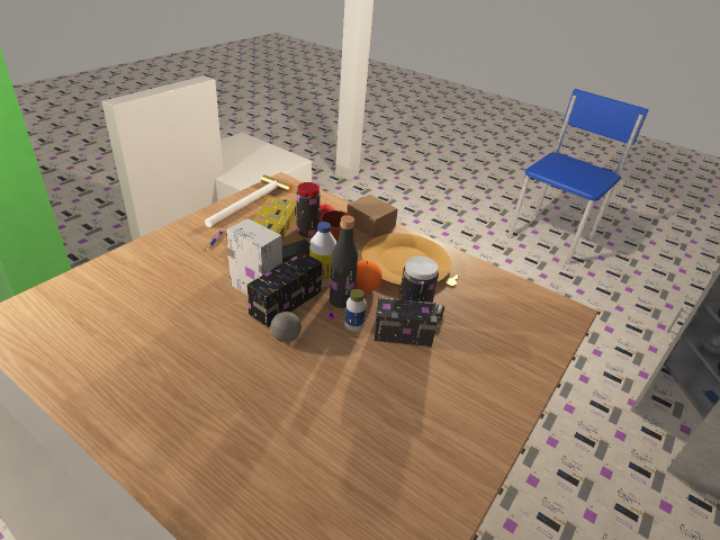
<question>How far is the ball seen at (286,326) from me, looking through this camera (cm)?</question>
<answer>109 centimeters</answer>
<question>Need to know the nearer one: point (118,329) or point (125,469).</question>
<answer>point (125,469)</answer>
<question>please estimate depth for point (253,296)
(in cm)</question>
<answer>115 centimeters</answer>
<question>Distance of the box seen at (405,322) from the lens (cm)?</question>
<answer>112 centimeters</answer>
